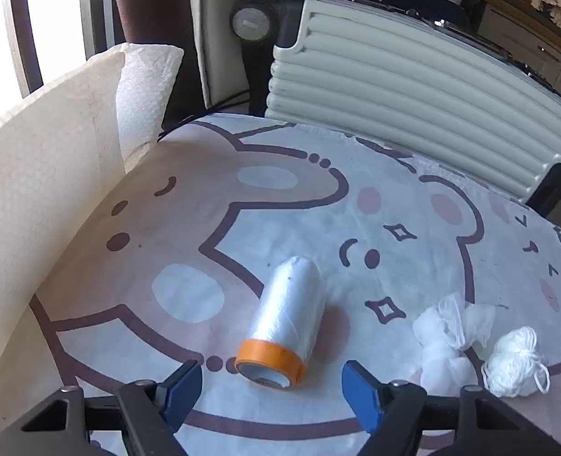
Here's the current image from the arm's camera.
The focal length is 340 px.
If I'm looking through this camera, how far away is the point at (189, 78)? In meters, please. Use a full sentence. The point at (189, 78) lies at roughly 0.422 m from the camera.
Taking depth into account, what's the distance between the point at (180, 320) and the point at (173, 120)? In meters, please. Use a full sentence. The straight-line distance between the point at (180, 320) and the point at (173, 120) is 0.334 m.
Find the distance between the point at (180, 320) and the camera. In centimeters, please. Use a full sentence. From where the picture was taken, the point at (180, 320) is about 24.5 cm away.
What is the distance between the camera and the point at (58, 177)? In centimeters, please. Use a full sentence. From where the picture was taken, the point at (58, 177) is about 24.7 cm away.
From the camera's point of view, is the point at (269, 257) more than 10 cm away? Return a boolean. true
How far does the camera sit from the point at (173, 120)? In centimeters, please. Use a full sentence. The camera sees the point at (173, 120) at a depth of 47.0 cm.
